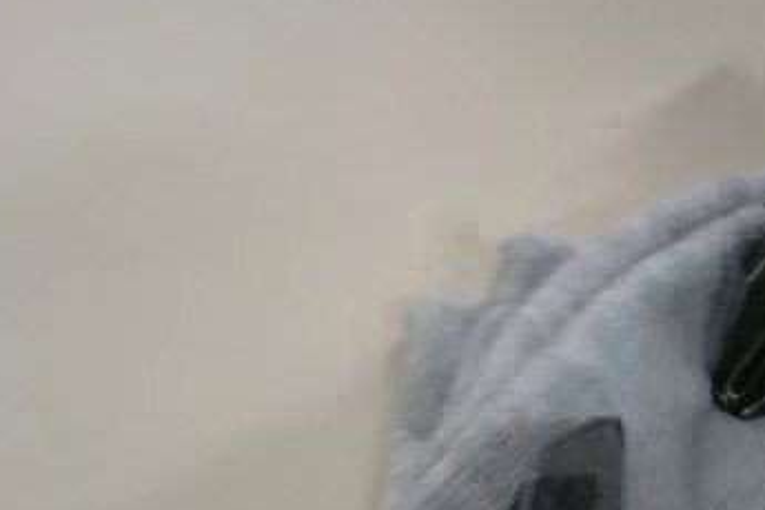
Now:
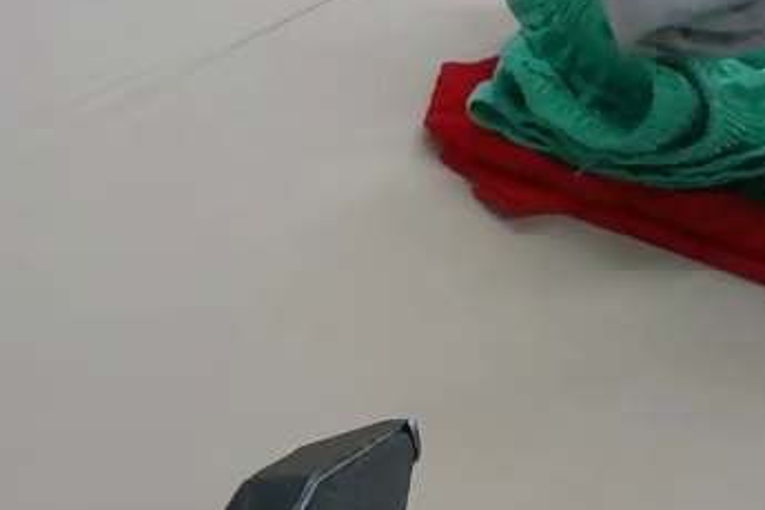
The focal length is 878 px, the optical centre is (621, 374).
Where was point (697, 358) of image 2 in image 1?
[722, 23]
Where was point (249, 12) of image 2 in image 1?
out of view
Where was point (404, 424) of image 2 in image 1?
on the gripper
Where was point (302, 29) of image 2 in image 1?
out of view
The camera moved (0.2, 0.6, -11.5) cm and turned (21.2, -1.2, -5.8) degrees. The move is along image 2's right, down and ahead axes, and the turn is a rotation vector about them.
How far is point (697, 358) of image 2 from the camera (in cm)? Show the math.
Same point in image 1: (722, 23)
Lens distortion: small
Without the rotation = (722, 23) rotated by (-21.2, 1.2, 5.8) degrees = (750, 376)
Shift in x = 750 - 697 = 53 px
Pixels from centre = 750 - 621 = 129 px
Depth = (focal length * move right - pixels from centre * move ahead) / shift = (878 * 0.2 - 129 * (-11.5)) / 53 = (175.6 - (-1483.5)) / 53 = 1659.1 / 53 = 31.3 cm
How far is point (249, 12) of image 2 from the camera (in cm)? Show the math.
Same point in image 1: out of view, so can't triangulate
Estimated depth: about 40.0 cm
